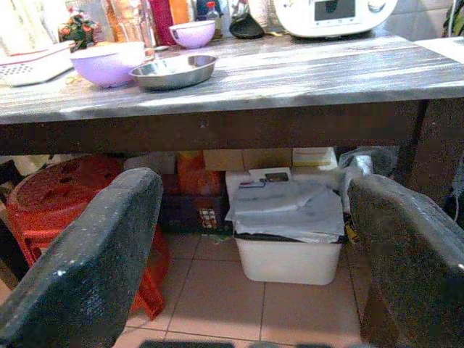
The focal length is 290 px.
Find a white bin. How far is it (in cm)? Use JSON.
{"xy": [297, 262], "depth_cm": 90.2}
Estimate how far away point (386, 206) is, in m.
0.080
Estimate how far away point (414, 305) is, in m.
0.068
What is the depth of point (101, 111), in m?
0.452
